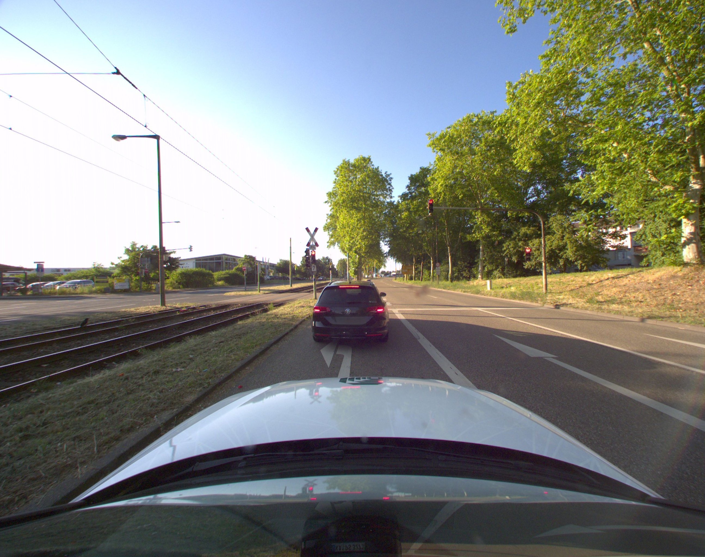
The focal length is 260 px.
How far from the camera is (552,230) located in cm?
2759

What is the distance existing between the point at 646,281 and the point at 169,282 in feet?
177

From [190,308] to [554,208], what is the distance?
109ft

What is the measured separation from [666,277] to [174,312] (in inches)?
918

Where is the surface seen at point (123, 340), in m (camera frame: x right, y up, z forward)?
(-6.24, -1.69, 7.05)

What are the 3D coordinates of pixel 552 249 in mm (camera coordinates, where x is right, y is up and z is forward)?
(19927, 2742, 26902)

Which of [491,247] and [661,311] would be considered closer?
[661,311]

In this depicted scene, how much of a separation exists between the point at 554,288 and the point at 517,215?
17.3 m

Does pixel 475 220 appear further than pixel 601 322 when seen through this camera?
Yes

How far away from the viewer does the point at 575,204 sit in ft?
82.6

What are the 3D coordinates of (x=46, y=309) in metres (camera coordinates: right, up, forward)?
(-20.03, -2.07, 16.98)

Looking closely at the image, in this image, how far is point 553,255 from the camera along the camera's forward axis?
86.8 ft

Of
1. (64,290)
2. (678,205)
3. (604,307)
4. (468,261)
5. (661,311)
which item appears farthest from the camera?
(468,261)

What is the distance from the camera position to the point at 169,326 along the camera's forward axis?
8.77m

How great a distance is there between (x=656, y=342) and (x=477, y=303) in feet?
29.4

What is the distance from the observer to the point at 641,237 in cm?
1934

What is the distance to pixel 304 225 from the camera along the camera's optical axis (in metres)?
16.1

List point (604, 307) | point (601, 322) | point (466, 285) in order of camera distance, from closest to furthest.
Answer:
1. point (601, 322)
2. point (604, 307)
3. point (466, 285)

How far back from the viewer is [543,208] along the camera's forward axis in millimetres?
28899

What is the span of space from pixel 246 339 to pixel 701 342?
10.0 m

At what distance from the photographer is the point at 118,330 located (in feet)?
29.1

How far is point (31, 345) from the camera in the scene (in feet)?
21.7
